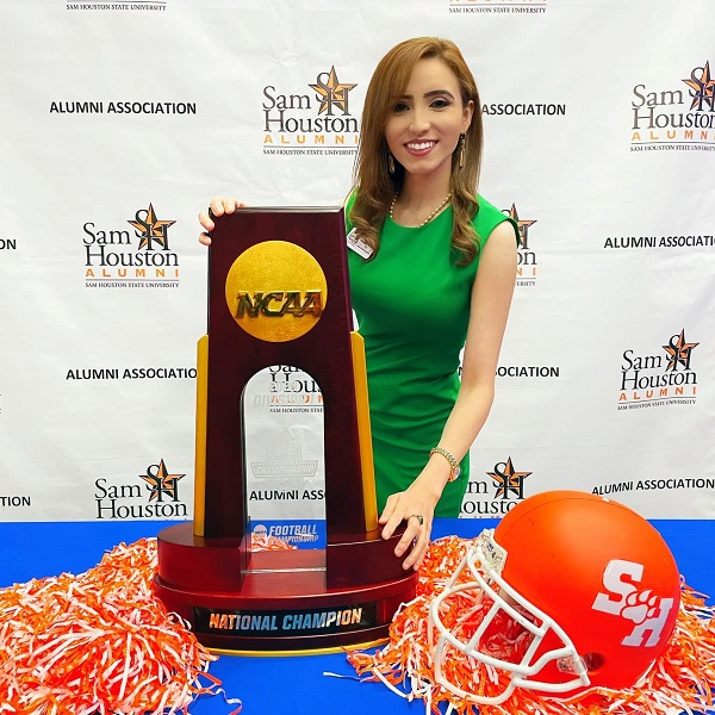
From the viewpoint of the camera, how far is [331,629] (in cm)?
97

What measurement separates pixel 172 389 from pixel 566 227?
147 centimetres

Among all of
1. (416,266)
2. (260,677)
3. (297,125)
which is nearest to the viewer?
(260,677)

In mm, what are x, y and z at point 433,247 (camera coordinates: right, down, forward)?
(149, -218, 1381)

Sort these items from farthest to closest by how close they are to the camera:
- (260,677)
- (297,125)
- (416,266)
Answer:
(297,125) → (416,266) → (260,677)

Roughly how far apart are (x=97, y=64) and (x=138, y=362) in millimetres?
986

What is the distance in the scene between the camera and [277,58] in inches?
90.0

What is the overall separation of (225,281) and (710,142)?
210 centimetres

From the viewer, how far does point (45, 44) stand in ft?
7.39

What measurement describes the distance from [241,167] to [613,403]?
5.05ft

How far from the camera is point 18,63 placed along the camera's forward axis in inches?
88.7

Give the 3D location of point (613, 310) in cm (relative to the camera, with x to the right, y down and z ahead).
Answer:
(90, -17, 246)

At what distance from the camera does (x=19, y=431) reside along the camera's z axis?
2439 mm

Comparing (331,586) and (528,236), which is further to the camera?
(528,236)

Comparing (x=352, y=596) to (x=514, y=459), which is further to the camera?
(x=514, y=459)

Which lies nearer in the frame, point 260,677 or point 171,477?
point 260,677

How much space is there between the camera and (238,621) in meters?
0.96

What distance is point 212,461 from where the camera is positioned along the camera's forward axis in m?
1.01

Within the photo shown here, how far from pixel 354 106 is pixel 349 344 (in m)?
1.56

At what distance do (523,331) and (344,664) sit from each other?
1709 mm

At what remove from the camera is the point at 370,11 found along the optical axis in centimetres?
227

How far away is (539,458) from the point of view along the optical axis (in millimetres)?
2523

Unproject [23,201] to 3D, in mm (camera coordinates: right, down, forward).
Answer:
(-1107, -515, 2316)
